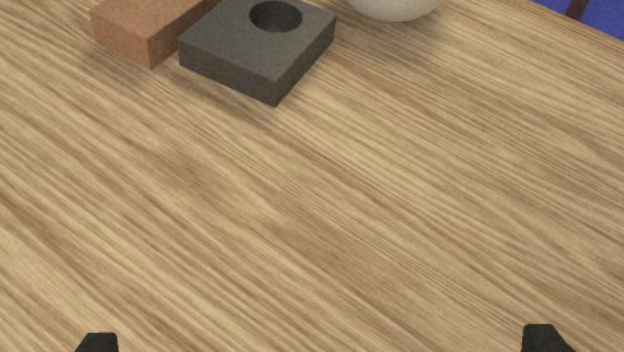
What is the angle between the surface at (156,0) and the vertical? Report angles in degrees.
about 90°
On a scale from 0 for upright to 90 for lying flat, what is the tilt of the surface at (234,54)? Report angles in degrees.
about 89°
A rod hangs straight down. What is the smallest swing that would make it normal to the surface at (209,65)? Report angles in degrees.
about 90°
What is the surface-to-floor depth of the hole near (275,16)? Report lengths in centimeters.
about 1.5 cm
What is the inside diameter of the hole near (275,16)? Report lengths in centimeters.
about 3.7 cm
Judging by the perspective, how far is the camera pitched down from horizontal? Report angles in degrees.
about 50°
